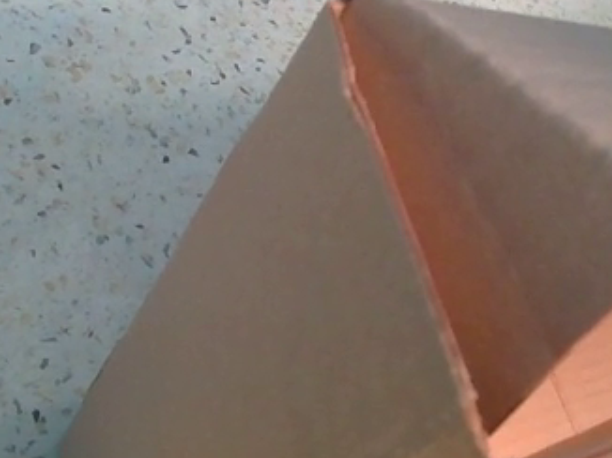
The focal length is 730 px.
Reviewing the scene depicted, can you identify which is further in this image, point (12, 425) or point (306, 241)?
point (12, 425)

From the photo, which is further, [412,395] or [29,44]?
[29,44]

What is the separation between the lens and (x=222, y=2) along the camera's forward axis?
0.703 ft

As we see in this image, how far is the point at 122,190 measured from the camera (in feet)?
0.546

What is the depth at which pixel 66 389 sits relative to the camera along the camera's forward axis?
13.8cm

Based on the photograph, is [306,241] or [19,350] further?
[19,350]

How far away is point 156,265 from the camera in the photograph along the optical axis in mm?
163

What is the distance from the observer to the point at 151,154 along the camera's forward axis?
17.6cm

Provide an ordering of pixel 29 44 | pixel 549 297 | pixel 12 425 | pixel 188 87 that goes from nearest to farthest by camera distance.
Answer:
1. pixel 549 297
2. pixel 12 425
3. pixel 29 44
4. pixel 188 87

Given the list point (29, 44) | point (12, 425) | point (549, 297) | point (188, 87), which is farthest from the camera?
point (188, 87)

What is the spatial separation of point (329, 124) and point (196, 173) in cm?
11.6

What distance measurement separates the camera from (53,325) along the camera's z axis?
142 millimetres

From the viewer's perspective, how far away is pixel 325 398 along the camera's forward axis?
6.6 centimetres

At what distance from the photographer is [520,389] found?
0.180ft

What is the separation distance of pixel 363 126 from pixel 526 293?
2.0cm

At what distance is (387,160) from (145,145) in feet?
0.395

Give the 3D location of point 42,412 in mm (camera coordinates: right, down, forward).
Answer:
(-51, 35, 134)

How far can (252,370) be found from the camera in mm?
76

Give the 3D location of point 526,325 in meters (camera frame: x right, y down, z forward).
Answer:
(0.016, 0.007, 0.055)

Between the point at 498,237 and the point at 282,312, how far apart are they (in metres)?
0.024

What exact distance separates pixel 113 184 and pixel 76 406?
0.053m

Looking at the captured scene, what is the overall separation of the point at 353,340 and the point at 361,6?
0.102 feet

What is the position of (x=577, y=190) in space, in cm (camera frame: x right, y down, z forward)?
(1.8, -0.3, 5.3)
